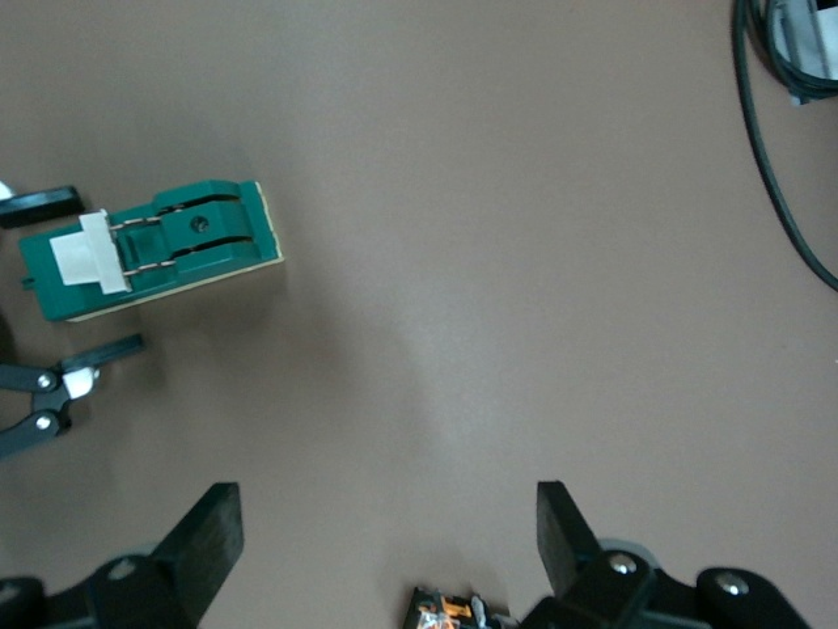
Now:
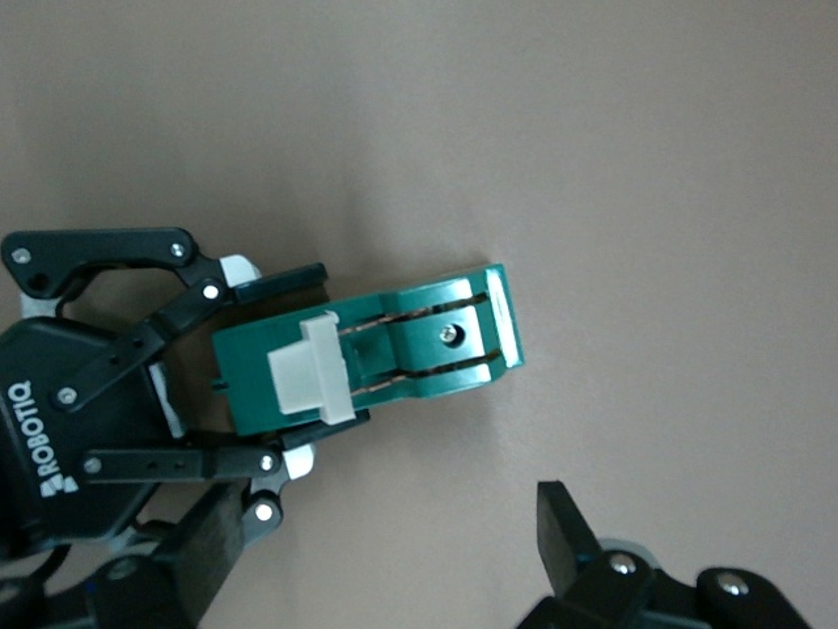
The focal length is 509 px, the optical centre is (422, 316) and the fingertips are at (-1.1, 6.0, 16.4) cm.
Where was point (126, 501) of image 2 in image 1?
out of view
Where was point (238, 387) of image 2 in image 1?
[41, 279]
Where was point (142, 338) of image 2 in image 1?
out of view
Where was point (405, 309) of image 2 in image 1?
[161, 206]
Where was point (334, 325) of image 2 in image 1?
[103, 218]
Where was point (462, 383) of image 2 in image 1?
[209, 259]
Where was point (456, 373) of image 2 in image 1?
[204, 251]
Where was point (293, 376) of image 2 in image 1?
[73, 258]
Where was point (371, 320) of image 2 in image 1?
[138, 217]
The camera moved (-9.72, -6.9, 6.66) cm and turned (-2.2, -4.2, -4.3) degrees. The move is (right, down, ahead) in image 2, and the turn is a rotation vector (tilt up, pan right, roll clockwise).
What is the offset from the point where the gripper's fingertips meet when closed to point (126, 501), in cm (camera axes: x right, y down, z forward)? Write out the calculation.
In image 1: out of view, so can't triangulate
Estimated depth ~ 17.8 cm
Right of the camera ~ -10.5 cm
Down from the camera ~ 6.5 cm
From the fingertips = (right, down, depth) - fingertips = (-10.5, 6.5, 17.8) - (-1.1, 6.0, 16.4) = (-9.4, 0.5, 1.4) cm
Is that point where the fingertips would close? no
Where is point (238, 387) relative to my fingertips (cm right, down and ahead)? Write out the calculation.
In image 1: (41, 279)
Lens distortion: small
With the camera's turn undone = (41, 279) rotated by (2.2, 4.2, 4.3) degrees = (99, 236)
Disparity in y = 236 - 387 = -151 px
Pixels from centre = 236 - 316 = -80 px
Depth = (focal length * move down - pixels from centre * move ahead) / disparity = (509 * (-6.9) - (-80) * 6.66) / (-151) = (-3512.1 - (-532.8)) / (-151) = -2979.3 / (-151) = 19.7 cm
Right of the camera = (x - centre x) * depth / focal length = (238 - 422) * 19.7 / 509 = -7.1 cm
Down from the camera = (y - centre y) * depth / focal length = (387 - 316) * 19.7 / 509 = 2.7 cm
From the fingertips = (right, down, depth) - fingertips = (-7.1, 2.7, 19.7) - (-1.1, 6.0, 16.4) = (-6.0, -3.3, 3.3) cm
Is that point where the fingertips would close? no
